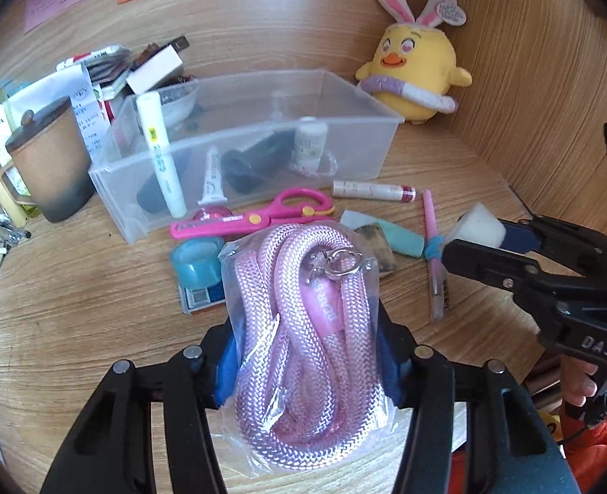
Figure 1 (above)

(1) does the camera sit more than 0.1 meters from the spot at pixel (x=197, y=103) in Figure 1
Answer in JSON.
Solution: {"estimate": true}
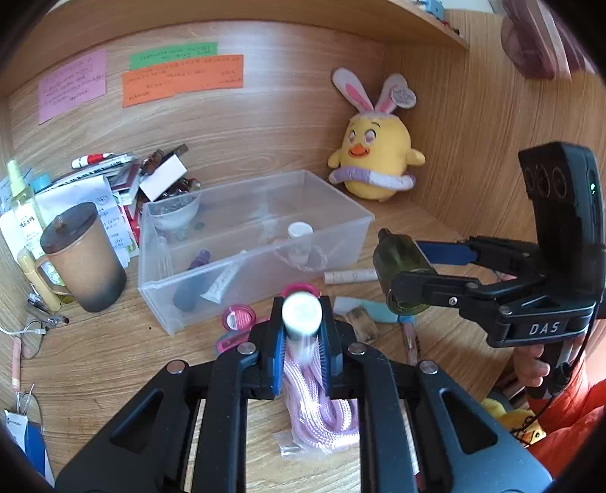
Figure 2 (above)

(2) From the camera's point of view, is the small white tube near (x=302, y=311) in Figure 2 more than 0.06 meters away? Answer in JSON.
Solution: {"estimate": true}
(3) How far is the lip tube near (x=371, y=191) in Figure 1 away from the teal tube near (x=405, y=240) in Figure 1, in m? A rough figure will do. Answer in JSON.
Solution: {"estimate_m": 0.06}
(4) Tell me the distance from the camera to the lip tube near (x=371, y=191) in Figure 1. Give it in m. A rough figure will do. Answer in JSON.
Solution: {"estimate_m": 0.23}
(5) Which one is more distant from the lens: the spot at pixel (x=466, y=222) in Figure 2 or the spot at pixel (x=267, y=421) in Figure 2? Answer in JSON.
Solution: {"estimate": "spot at pixel (x=466, y=222) in Figure 2"}
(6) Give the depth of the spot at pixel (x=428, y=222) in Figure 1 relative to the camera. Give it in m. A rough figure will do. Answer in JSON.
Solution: {"estimate_m": 0.21}
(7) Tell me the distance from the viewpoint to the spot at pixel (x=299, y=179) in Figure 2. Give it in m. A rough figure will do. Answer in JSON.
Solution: {"estimate_m": 0.37}
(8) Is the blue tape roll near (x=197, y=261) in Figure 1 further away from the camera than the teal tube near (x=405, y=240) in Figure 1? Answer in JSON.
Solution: {"estimate": false}
